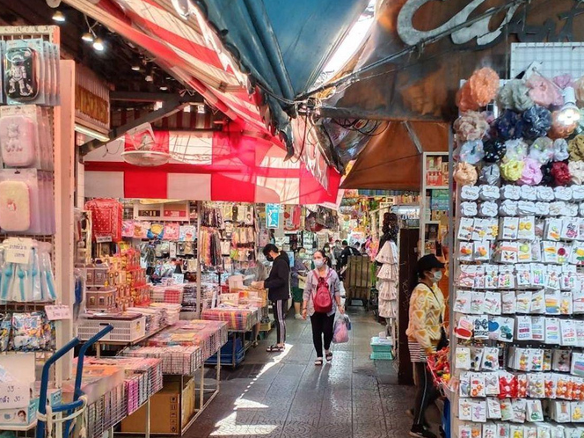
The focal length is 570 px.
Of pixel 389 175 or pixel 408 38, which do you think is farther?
pixel 389 175

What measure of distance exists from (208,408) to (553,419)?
4.11 meters

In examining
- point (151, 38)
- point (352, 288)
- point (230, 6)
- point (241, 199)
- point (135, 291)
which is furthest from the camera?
point (352, 288)

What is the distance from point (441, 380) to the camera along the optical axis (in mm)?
4999

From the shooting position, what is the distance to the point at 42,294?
122 inches

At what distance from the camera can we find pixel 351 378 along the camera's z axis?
8530 mm

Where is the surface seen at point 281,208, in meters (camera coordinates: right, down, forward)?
(-0.27, -0.29, 15.05)

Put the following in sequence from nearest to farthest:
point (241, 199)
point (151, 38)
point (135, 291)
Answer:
point (151, 38) < point (135, 291) < point (241, 199)

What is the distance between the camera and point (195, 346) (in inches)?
246

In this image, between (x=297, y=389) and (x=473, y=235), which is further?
(x=297, y=389)

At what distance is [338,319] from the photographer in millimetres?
9519

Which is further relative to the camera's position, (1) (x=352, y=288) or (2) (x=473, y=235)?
(1) (x=352, y=288)

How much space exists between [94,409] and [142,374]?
1.02m

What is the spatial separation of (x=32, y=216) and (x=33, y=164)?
0.93 feet

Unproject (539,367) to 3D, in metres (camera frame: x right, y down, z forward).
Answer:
(1.91, 1.14, 4.33)

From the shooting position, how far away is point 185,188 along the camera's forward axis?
8.44m

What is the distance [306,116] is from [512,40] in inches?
70.1

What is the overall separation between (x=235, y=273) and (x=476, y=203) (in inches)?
303

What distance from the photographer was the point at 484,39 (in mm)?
4523

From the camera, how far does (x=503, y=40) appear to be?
4.52 meters

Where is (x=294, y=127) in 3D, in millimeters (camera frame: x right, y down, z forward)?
(20, -795, 4921)

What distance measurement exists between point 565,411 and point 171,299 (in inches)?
233

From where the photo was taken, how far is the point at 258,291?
11.0 meters
